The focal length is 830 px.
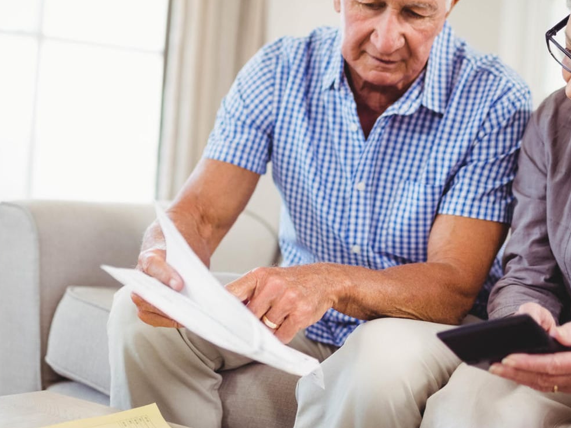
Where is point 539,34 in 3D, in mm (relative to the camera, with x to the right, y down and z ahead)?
(1108, -785, 3599)

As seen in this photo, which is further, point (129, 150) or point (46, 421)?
point (129, 150)

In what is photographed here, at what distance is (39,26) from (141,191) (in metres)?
0.77

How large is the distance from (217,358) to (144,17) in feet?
7.55

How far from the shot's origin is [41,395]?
3.67 feet

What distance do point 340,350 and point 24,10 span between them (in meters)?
2.41

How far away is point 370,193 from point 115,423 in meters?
0.74

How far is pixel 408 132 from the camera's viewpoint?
157 centimetres

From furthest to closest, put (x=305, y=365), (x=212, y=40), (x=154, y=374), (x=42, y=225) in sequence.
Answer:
(x=212, y=40) > (x=42, y=225) > (x=154, y=374) > (x=305, y=365)

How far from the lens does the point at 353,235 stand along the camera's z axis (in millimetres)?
1560

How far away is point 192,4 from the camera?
3.28 metres

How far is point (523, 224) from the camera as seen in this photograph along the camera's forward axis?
1364 mm

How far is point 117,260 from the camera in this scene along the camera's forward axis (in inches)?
78.0

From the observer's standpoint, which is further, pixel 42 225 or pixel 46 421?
pixel 42 225

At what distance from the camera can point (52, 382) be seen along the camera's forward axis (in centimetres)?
182

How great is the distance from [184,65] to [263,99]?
1724mm

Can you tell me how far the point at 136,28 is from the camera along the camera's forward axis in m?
3.40

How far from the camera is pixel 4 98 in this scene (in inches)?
123

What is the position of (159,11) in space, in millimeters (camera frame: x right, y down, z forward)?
(-529, -847, 3438)

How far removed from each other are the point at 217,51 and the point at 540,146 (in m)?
2.16

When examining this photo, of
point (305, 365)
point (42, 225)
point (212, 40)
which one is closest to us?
point (305, 365)

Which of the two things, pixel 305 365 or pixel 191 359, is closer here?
pixel 305 365

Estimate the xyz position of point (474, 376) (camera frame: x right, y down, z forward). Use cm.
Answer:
(25, 22, 111)
